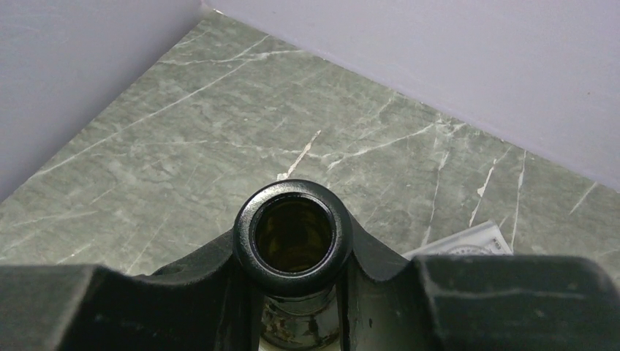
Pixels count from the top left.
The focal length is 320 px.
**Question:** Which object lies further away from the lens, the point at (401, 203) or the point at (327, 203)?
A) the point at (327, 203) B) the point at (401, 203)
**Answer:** B)

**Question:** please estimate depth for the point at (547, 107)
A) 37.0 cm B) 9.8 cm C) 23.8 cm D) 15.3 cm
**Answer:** A)

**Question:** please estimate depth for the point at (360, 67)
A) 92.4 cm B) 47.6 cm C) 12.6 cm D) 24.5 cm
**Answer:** B)

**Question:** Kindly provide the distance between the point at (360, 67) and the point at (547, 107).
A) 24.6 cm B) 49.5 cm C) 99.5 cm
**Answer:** A)

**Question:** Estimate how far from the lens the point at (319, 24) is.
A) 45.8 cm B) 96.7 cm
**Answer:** A)

